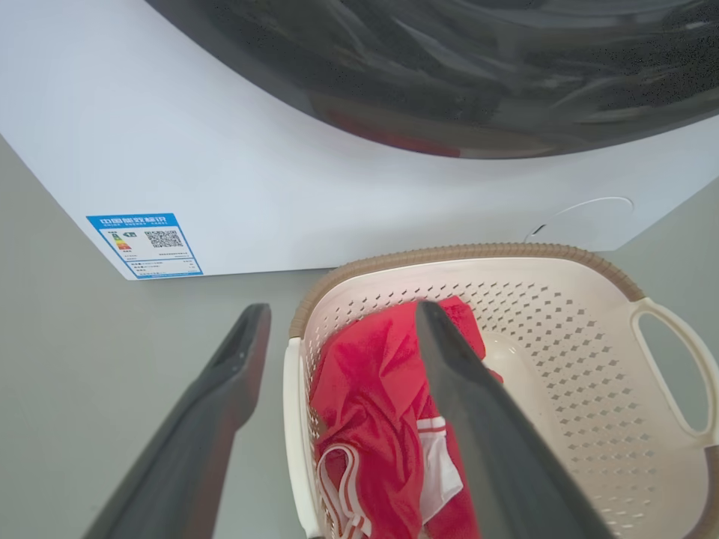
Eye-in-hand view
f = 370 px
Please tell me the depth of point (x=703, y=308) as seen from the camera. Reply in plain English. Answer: Point (x=703, y=308) lies at roughly 46.3 centimetres from the camera.
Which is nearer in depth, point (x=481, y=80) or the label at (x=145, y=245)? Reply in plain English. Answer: Measured from the camera, the closer of point (x=481, y=80) and the label at (x=145, y=245) is point (x=481, y=80).
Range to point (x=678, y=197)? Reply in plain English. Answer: The distance between the lens and point (x=678, y=197) is 36.9 centimetres.
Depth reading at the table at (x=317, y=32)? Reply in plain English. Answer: No table in view, so I can't say.
